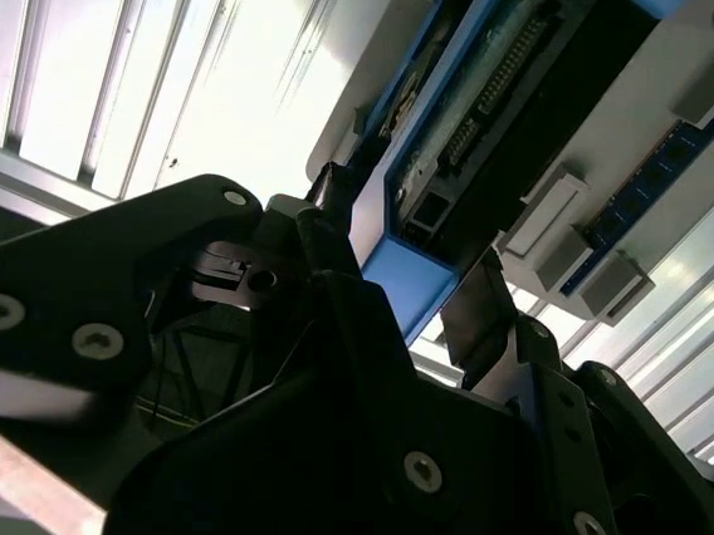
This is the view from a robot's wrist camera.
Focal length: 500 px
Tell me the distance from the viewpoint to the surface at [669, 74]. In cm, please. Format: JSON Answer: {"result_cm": 23.6}
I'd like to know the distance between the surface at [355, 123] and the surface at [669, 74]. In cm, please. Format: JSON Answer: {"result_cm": 15.6}
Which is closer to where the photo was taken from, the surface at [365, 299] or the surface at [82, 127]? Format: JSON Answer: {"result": "surface at [365, 299]"}
